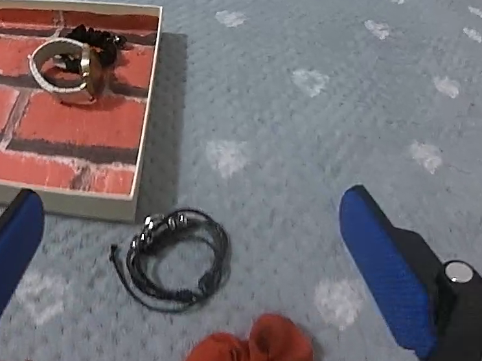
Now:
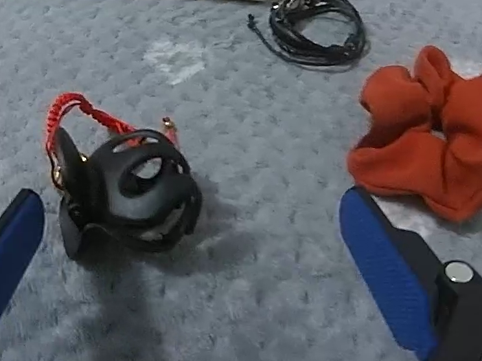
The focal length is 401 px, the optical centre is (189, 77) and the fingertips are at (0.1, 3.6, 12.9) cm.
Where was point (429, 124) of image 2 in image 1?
out of view
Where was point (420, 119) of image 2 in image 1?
out of view
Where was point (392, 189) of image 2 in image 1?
out of view
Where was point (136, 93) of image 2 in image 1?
[8, 331]
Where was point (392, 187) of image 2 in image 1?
out of view
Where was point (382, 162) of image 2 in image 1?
out of view
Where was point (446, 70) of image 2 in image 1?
[274, 343]
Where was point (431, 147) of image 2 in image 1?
out of view
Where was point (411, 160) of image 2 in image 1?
out of view
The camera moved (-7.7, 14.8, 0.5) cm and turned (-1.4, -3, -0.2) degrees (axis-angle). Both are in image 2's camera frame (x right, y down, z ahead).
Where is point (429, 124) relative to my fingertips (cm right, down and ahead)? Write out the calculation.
In image 1: out of view, so can't triangulate
Depth ≈ 15.3 cm
Right of the camera ≈ 10.6 cm
Down from the camera ≈ 2.1 cm
From the fingertips = (right, down, depth) - fingertips = (10.6, 2.1, 15.3) - (0.1, 3.6, 12.9) = (10.5, -1.5, 2.4) cm
Would the fingertips close on that exact spot? no
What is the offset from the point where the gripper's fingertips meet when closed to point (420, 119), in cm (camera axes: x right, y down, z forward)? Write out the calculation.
In image 1: out of view, so can't triangulate
Depth ≈ 15.3 cm
Right of the camera ≈ 10.0 cm
Down from the camera ≈ 1.8 cm
From the fingertips = (right, down, depth) - fingertips = (10.0, 1.8, 15.3) - (0.1, 3.6, 12.9) = (9.9, -1.8, 2.4) cm
Would the fingertips close on that exact spot? no
